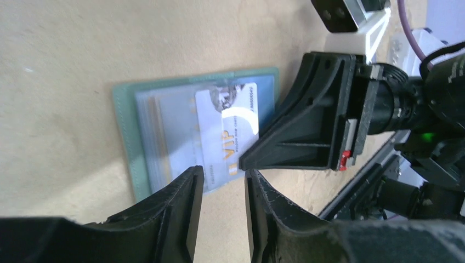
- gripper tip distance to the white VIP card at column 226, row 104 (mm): 84
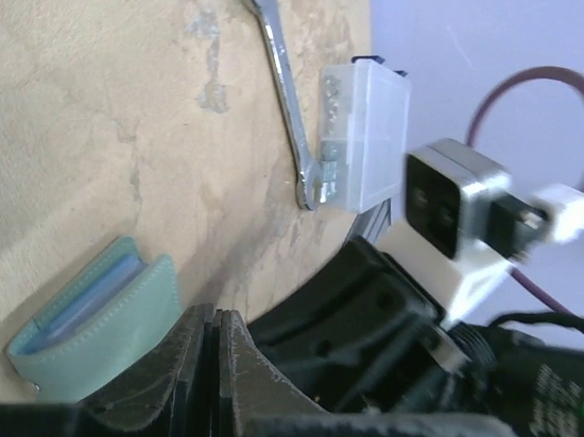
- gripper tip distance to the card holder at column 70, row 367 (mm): 64
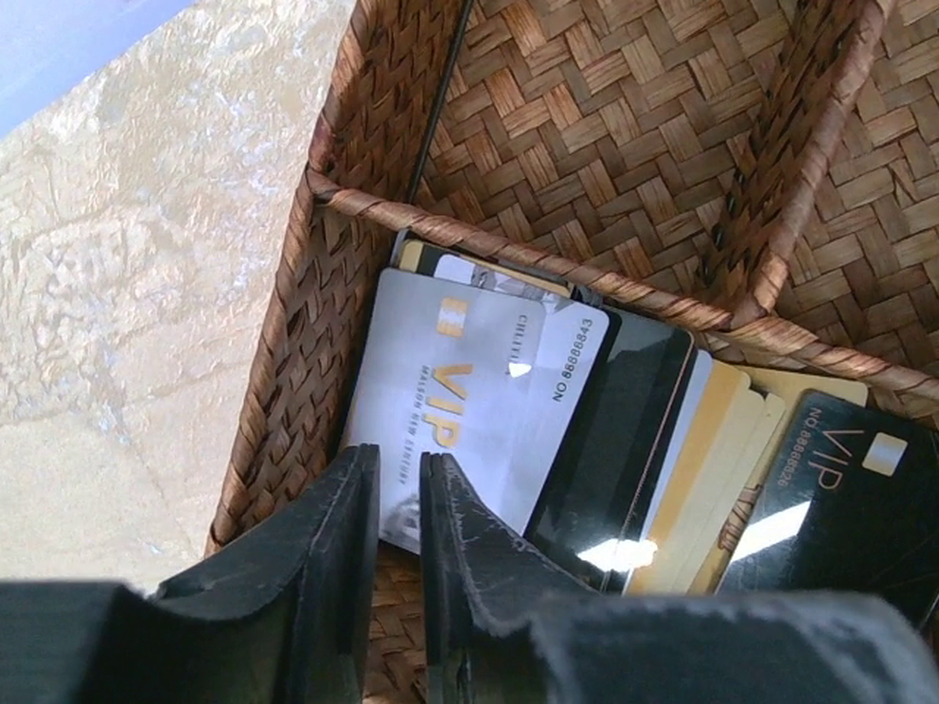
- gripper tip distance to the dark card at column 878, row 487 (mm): 140
